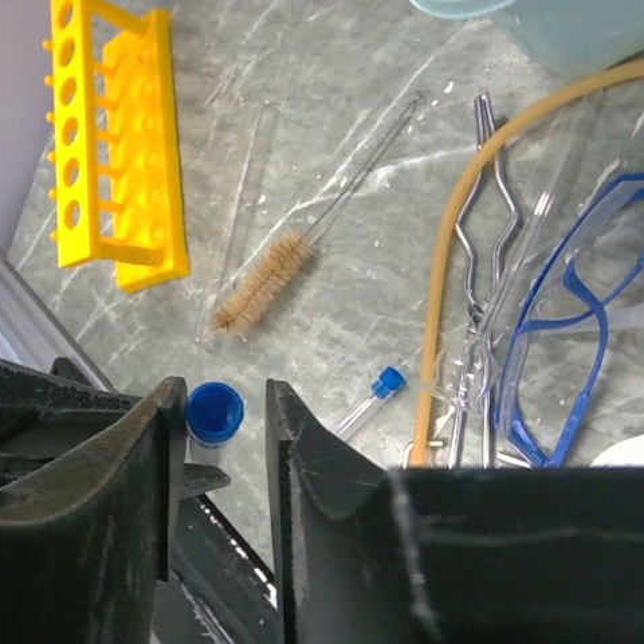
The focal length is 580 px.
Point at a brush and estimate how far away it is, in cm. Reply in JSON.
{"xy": [278, 267], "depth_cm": 38.6}
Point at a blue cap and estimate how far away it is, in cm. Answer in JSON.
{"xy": [215, 408], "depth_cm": 13.6}
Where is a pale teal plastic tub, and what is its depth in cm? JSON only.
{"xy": [578, 34], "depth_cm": 24.6}
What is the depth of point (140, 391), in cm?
49.6
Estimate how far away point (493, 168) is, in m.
0.316
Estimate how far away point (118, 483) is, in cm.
8.1
